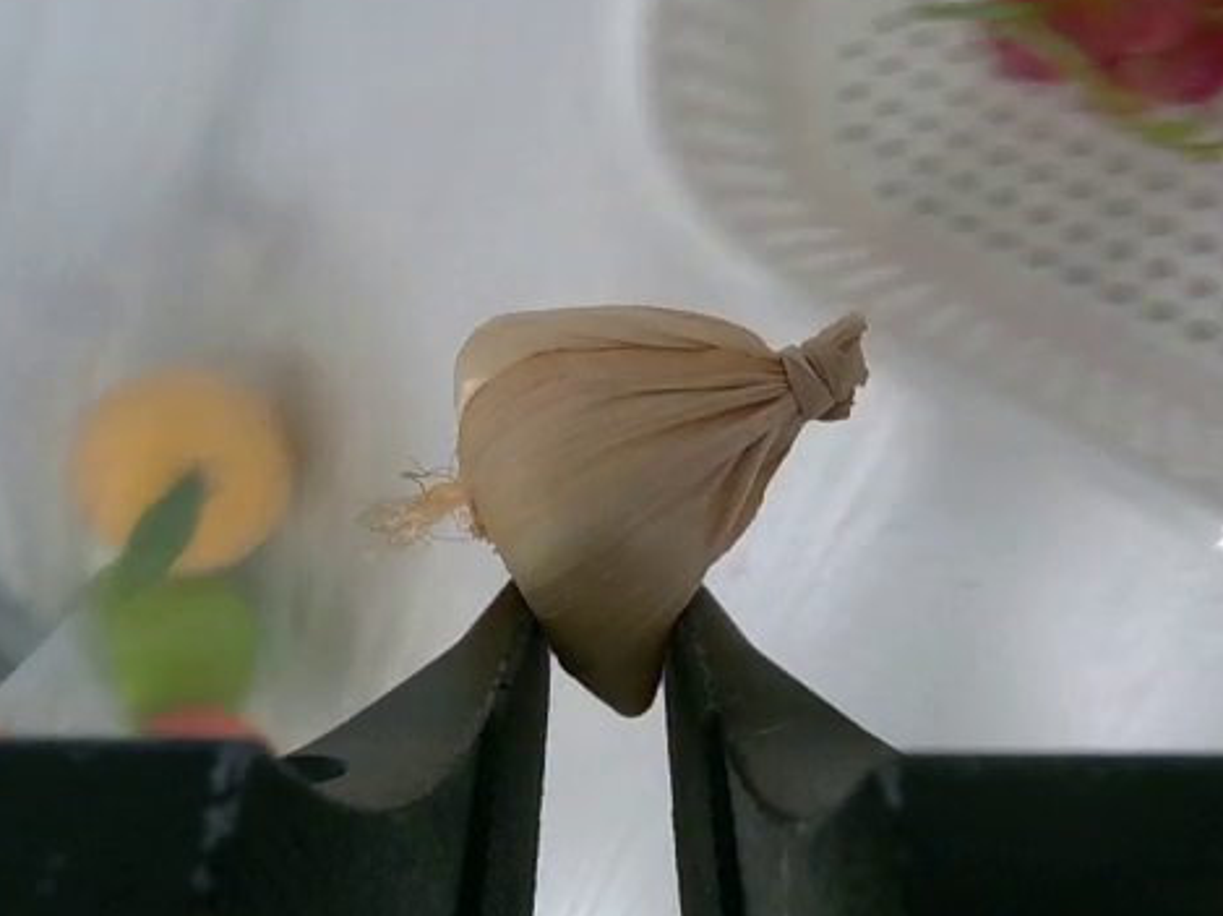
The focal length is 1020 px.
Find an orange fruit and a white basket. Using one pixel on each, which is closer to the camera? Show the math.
Orange fruit: at (168, 424), depth ~ 39.9 cm
White basket: at (1221, 319), depth ~ 28.1 cm
Comparison: 28.1 < 39.9
Closer: white basket
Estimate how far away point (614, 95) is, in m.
0.339
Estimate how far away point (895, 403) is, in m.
0.325
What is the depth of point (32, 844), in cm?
3.2
